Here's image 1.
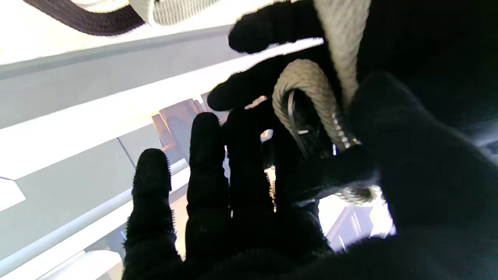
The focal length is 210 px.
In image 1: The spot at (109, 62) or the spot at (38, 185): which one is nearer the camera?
The spot at (38, 185)

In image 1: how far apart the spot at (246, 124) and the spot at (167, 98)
350 mm

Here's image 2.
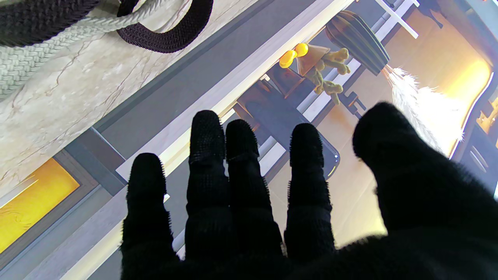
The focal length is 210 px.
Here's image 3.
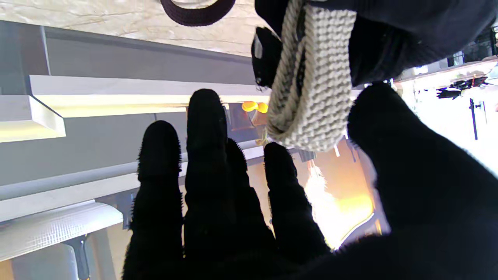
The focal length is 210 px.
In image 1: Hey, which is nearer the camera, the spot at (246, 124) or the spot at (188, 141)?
The spot at (246, 124)

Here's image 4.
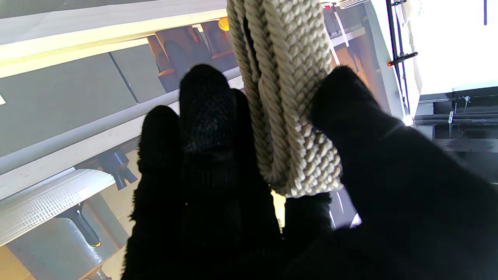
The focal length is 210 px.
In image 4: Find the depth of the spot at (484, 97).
3242 mm

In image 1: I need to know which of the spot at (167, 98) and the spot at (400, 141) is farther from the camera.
The spot at (167, 98)

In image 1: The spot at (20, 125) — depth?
292 mm

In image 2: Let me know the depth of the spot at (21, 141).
249 mm

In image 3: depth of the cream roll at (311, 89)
98 mm

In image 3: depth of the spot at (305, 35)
101 mm

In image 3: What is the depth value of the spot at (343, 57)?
101 mm

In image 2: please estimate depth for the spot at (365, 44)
565 mm

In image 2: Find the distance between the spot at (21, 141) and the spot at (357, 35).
703 mm

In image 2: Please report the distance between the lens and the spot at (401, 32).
611 mm

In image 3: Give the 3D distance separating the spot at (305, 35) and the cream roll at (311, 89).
26 mm

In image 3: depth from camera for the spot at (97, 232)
319 mm

